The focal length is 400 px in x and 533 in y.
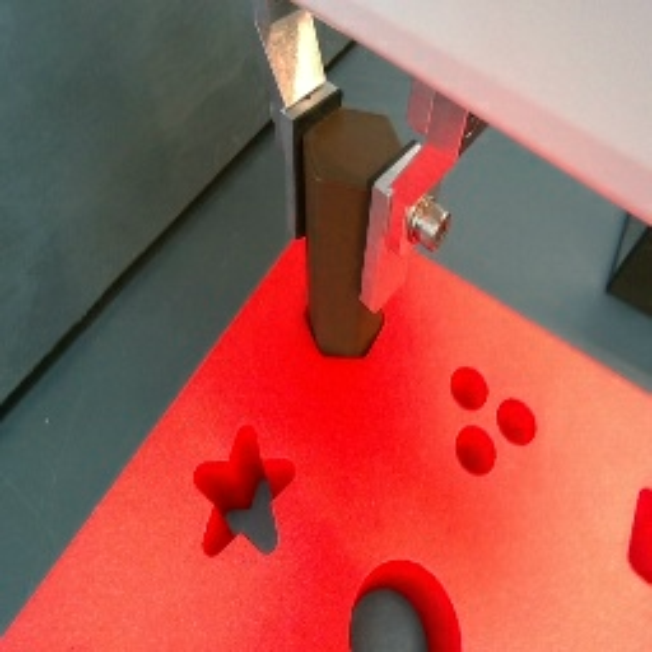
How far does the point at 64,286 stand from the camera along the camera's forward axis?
0.230m

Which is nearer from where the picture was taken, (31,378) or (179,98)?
(31,378)

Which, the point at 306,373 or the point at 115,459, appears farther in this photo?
the point at 115,459

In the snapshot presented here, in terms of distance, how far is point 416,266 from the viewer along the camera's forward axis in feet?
0.613

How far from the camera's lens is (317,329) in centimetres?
16.1

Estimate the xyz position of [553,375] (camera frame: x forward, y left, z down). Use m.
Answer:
(0.161, -0.096, 0.014)

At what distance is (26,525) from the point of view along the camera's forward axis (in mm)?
192

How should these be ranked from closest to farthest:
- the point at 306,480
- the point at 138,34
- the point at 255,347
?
the point at 306,480
the point at 255,347
the point at 138,34

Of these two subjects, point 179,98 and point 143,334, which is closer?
point 143,334

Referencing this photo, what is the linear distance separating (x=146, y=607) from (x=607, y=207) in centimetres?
32.5

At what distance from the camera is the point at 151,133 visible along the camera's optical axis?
10.21 inches

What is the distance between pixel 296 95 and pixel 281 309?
0.072 meters

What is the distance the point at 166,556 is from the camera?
13.6cm

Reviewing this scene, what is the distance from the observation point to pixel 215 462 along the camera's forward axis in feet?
0.493

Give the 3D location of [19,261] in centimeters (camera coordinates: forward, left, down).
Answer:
(21.7, 16.5, -2.8)

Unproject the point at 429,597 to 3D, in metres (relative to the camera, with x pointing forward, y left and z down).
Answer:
(0.144, -0.040, 0.073)

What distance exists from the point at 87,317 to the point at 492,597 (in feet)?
0.792

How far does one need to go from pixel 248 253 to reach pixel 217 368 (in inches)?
4.28

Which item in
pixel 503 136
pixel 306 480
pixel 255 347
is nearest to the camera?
pixel 306 480

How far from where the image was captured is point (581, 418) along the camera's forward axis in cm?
15.3

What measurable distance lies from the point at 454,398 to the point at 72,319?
0.702 ft

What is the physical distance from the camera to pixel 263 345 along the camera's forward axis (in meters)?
0.171

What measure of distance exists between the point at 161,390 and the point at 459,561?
165 millimetres
